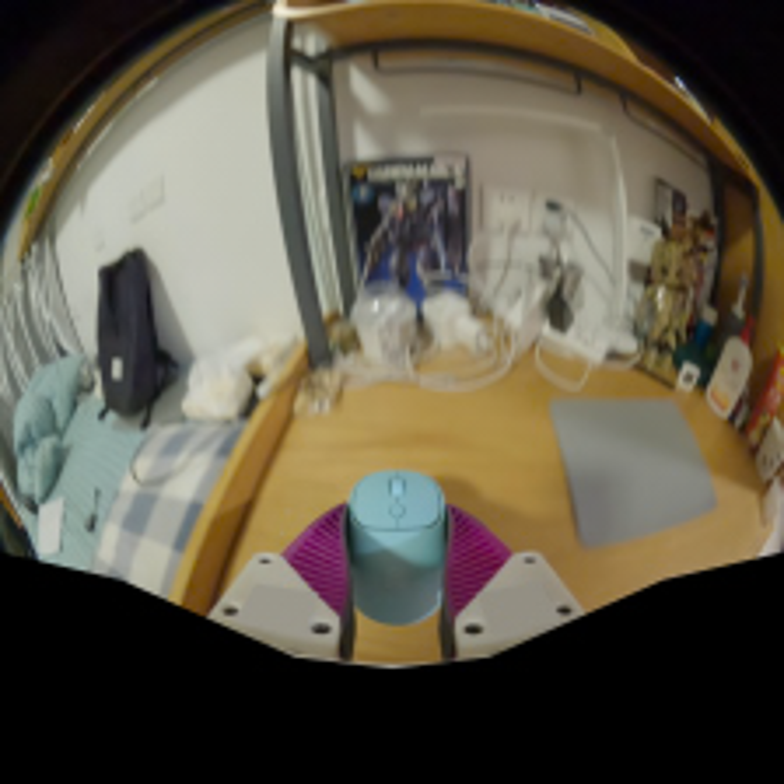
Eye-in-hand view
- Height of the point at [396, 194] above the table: 23.7 cm
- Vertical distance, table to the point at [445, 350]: 0.0 cm
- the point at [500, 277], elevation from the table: 6.8 cm
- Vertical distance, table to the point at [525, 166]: 29.5 cm
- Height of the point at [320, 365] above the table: 1.8 cm
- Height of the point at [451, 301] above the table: 6.1 cm
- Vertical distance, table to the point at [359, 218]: 20.1 cm
